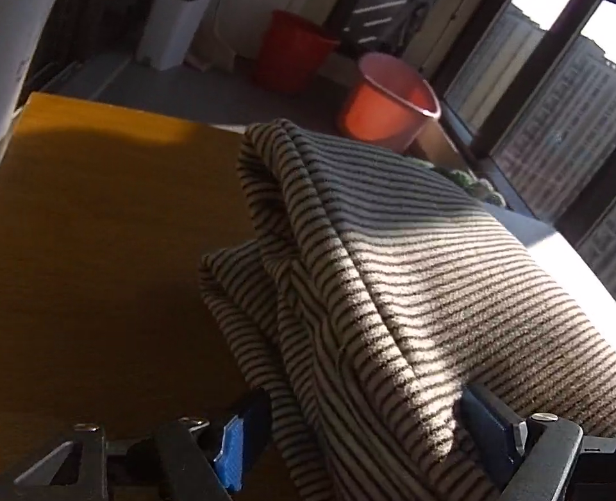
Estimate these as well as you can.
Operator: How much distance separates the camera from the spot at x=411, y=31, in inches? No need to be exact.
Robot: Roughly 92 in from the viewpoint.
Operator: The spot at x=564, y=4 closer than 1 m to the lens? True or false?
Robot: False
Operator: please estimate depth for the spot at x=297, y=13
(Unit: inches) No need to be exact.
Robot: 89 in.
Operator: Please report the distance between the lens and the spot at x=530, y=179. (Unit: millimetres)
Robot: It's roughly 1709 mm from the lens.
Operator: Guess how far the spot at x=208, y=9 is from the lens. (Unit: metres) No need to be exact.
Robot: About 1.98 m.
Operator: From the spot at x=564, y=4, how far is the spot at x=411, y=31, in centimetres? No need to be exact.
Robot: That's roughly 84 cm.
